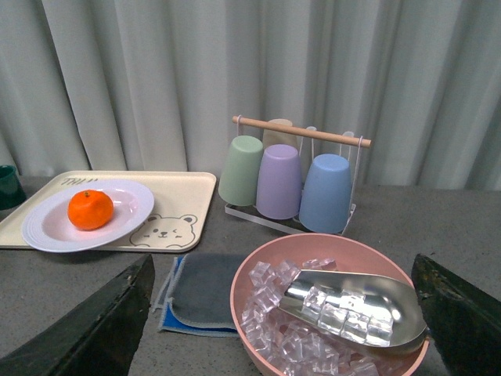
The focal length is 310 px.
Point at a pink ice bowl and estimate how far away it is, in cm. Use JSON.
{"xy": [258, 270], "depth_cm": 37.8}
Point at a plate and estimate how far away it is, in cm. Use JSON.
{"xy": [43, 227], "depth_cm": 54.4}
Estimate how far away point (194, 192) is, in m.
0.692
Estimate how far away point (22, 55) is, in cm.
60.1
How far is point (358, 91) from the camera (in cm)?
63.4
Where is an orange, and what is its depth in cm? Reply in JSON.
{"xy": [90, 208], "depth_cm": 54.6}
